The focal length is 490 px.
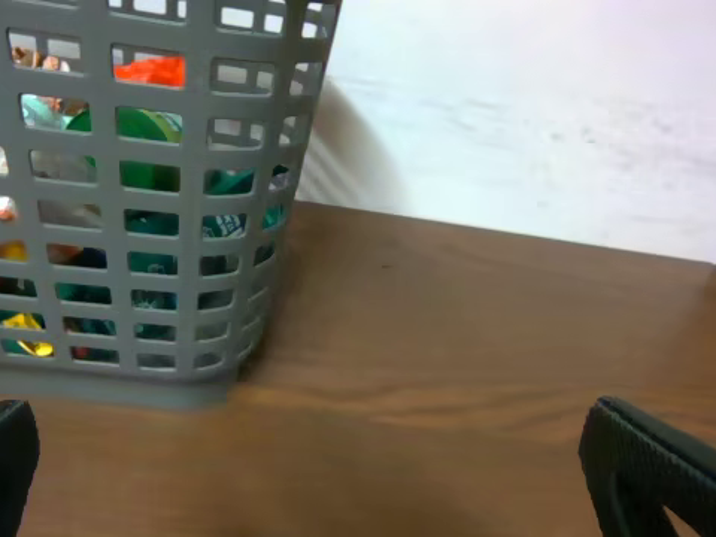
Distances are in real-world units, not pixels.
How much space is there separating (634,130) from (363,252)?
1.175 feet

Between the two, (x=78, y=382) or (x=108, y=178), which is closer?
(x=108, y=178)

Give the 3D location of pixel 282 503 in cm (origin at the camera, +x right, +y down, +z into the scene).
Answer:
(-4.1, 12.9, 26.2)

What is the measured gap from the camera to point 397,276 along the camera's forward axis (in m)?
0.50

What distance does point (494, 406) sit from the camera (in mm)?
362

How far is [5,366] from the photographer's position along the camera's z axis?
263 mm

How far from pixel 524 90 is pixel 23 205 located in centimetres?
52.8

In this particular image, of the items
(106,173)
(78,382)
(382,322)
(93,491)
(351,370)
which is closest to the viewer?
(106,173)

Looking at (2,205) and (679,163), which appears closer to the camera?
(2,205)

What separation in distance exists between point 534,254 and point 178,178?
484 millimetres

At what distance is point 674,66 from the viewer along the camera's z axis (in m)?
0.56

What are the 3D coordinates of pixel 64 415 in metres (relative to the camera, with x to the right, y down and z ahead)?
(-0.178, 0.089, 0.279)

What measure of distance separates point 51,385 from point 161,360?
3.01 inches

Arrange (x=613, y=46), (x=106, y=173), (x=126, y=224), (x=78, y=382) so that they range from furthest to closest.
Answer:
(x=613, y=46), (x=78, y=382), (x=126, y=224), (x=106, y=173)

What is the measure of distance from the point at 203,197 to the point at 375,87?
40.5cm

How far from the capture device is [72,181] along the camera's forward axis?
7.76 inches

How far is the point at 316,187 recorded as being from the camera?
2.013ft

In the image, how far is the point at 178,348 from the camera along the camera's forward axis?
258mm

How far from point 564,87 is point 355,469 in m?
0.49

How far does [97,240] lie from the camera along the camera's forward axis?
211mm

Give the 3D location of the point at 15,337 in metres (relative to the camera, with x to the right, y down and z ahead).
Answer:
(-0.184, 0.037, 0.244)

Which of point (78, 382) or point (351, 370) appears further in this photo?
point (351, 370)

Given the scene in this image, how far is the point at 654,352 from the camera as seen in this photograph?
464mm
